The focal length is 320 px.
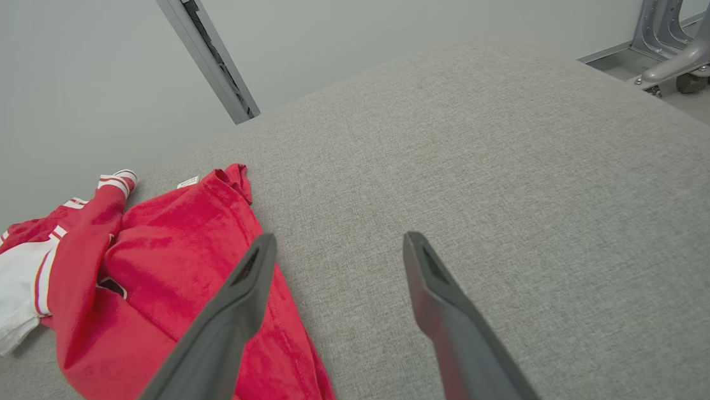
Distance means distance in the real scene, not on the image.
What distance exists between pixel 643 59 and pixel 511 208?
0.898 meters

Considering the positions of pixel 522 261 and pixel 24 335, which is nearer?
pixel 522 261

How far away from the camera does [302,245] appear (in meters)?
0.228

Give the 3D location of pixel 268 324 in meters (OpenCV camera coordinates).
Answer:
(-0.050, 0.072, 0.176)

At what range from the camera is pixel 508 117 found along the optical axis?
0.909 ft

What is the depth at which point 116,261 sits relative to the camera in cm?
23.4

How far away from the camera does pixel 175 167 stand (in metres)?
0.383

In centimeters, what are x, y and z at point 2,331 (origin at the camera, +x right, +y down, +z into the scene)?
(-27.8, 10.4, 21.4)

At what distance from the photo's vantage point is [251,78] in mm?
668

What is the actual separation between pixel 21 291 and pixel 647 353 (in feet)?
1.363

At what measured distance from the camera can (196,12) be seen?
0.570m

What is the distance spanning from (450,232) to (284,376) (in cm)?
13.2

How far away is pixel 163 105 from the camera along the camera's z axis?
0.641m

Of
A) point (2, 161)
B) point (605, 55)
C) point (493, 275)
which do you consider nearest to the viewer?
point (493, 275)

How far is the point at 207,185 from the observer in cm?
24.9

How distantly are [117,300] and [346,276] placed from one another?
171mm

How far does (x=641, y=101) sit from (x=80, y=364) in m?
0.447

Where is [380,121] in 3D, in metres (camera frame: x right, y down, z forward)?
(0.025, -0.078, 0.319)

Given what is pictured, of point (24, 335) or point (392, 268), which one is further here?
point (24, 335)

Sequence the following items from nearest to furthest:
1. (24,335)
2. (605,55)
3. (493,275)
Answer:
(493,275), (24,335), (605,55)

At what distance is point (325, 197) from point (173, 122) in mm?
578

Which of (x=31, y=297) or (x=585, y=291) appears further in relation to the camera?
(x=31, y=297)

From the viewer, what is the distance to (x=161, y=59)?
59.1 cm
